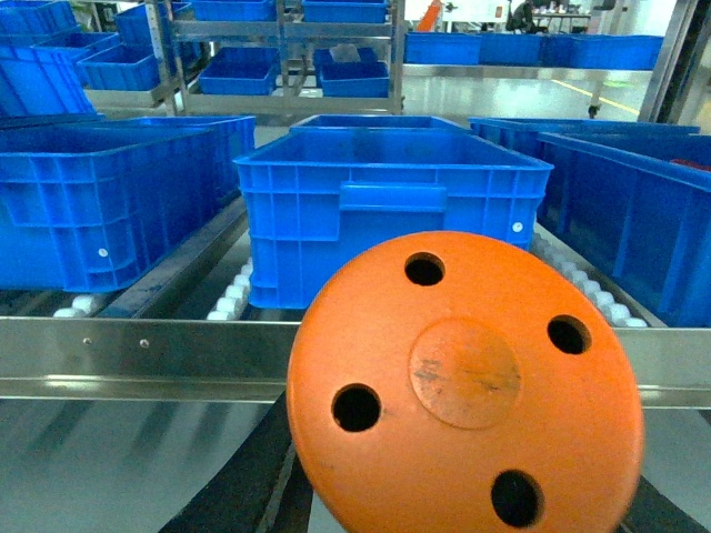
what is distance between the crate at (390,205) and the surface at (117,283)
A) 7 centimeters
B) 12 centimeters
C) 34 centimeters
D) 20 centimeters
C
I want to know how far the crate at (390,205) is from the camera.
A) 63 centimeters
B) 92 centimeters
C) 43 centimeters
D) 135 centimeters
C
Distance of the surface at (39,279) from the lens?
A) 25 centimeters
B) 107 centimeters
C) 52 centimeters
C
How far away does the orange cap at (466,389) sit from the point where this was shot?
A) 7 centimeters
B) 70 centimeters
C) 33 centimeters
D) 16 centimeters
A
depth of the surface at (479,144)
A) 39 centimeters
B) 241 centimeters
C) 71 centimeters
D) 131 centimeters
C
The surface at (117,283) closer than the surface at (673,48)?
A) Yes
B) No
A
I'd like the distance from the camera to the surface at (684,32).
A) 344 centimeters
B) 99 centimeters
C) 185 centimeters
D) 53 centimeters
B
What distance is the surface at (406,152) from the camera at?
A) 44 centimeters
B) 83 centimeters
B
